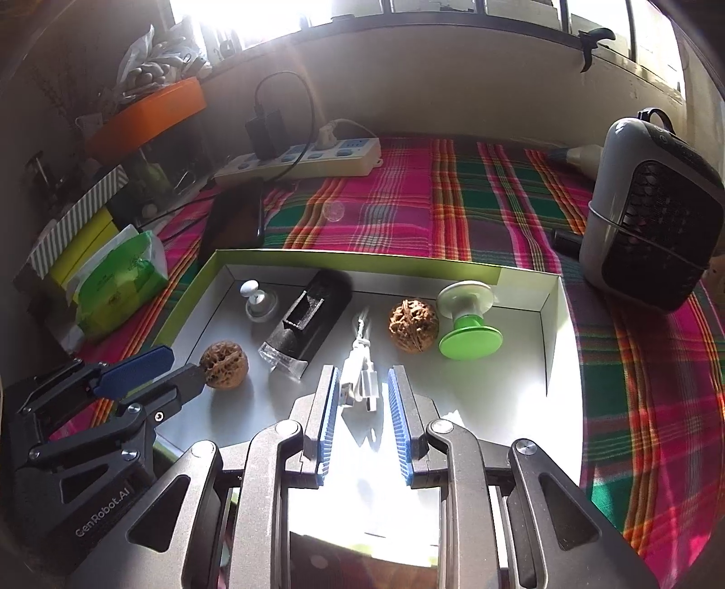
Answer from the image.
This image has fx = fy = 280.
* **camera depth of the green plastic spool at pixel [469, 326]:** 0.126 meters
* **closer to viewer the point at [408, 146] vs the small round white knob at pixel [259, 301]:** The small round white knob at pixel [259, 301]
* **range the green plastic spool at pixel [469, 326] to the counter at pixel [453, 204]:** 0.161 meters
* **the counter at pixel [453, 204] range from camera:** 0.242 meters
* **the point at [557, 398] distance to camera:** 0.107 meters
* **the point at [186, 122] rearward offset from the point at [461, 82]:** 0.062 meters
